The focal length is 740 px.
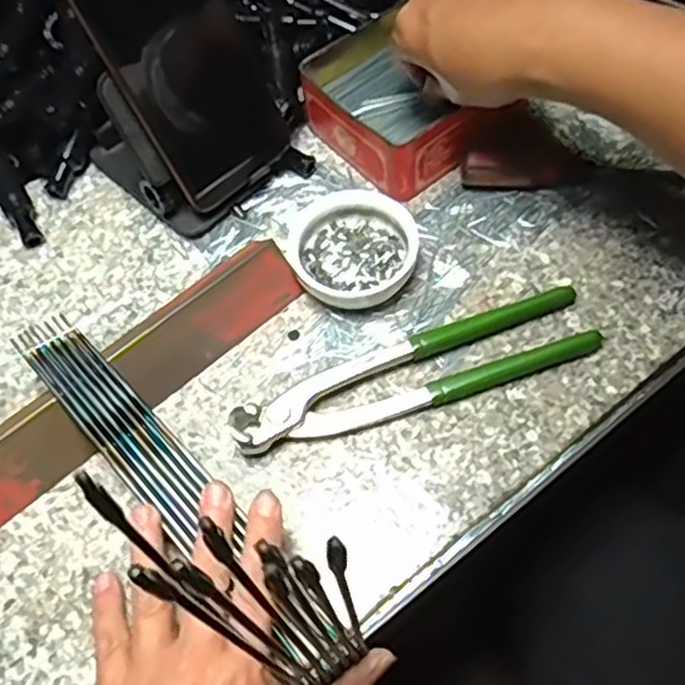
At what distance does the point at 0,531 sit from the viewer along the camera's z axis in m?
0.379

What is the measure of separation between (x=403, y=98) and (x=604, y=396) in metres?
0.226

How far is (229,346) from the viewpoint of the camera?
42.3 cm

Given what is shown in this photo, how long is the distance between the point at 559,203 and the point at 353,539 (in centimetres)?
24.3

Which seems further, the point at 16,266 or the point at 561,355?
the point at 16,266

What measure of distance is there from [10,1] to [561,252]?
0.371 metres

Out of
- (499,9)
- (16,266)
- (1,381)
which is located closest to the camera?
(499,9)

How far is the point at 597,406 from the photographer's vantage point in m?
0.387

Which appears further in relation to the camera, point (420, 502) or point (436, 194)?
point (436, 194)

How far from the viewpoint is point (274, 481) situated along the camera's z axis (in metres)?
0.380

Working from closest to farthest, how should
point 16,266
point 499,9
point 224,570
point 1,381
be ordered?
1. point 224,570
2. point 499,9
3. point 1,381
4. point 16,266

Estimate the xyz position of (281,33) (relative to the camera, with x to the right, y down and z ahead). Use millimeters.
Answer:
(-40, -204, 493)

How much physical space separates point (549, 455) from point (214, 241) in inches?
9.26

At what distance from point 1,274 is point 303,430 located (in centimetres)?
22.1

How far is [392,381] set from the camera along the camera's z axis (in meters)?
0.404

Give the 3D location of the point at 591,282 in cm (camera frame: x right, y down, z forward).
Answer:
(14.5, -3.5, 42.6)

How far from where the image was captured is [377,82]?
0.482 metres

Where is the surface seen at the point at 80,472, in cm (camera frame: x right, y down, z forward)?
(-13.6, 6.8, 39.3)

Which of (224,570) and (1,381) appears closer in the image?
(224,570)

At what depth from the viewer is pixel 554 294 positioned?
16.24 inches

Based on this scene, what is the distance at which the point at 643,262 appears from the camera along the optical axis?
0.430 metres

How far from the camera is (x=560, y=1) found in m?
0.354

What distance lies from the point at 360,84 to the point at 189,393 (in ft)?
0.760
